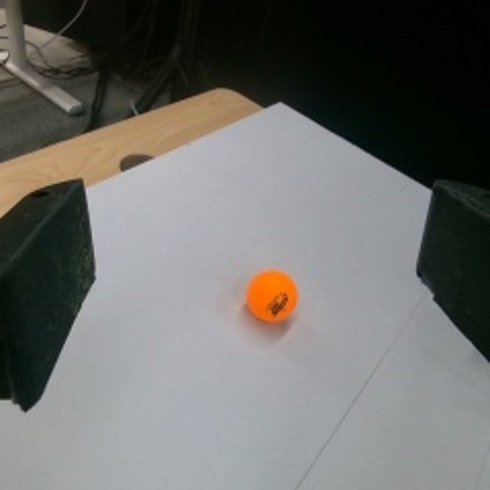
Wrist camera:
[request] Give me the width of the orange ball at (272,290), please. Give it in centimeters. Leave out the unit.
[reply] 3.7
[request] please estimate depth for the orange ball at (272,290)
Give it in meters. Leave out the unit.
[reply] 0.331
